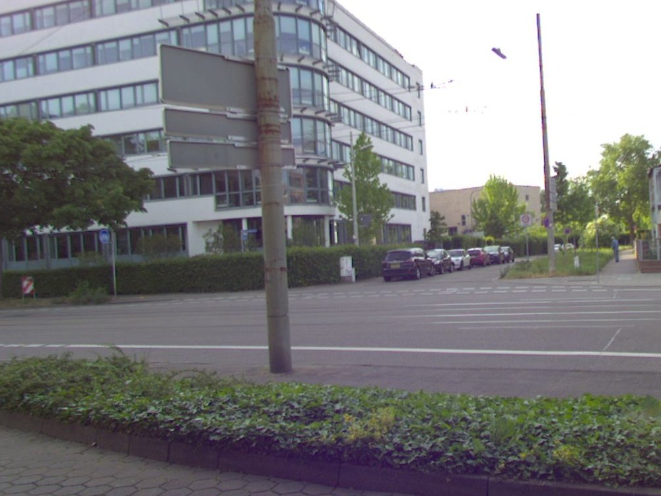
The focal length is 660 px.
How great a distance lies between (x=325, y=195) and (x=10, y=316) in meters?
20.8

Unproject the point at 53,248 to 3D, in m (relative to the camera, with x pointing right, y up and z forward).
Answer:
(-22.95, -0.02, 58.66)

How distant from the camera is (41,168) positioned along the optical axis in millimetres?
37755

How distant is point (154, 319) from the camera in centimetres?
2155

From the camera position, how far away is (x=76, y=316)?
85.6 feet

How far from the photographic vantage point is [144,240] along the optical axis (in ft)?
138

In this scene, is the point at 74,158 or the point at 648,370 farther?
the point at 74,158

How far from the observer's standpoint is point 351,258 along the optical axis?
35259 millimetres

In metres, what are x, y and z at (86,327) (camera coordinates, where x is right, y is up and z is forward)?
(-7.20, -2.30, 20.68)

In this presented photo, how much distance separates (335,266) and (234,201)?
52.8ft

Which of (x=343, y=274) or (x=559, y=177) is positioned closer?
(x=343, y=274)

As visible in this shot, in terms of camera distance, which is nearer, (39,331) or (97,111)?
(39,331)

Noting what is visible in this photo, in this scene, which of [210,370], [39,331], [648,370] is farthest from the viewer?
[39,331]

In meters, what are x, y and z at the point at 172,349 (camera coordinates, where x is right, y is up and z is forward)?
(-3.21, -2.04, 14.03)

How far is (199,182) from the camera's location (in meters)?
44.2

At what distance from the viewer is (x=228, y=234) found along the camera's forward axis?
38951mm

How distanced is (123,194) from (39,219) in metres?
3.91

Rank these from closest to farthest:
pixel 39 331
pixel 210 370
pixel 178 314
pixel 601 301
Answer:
pixel 210 370
pixel 601 301
pixel 39 331
pixel 178 314

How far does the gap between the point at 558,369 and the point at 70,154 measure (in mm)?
28267

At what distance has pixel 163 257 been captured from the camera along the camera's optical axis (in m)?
42.8

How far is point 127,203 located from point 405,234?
38272mm

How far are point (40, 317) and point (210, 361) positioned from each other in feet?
56.0

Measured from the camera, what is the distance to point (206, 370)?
10.5 meters
